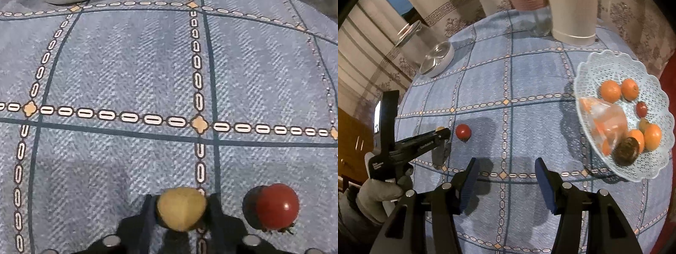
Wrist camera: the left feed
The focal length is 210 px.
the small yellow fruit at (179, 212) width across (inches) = 1
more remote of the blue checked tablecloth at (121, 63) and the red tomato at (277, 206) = blue checked tablecloth
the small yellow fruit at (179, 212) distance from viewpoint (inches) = 4
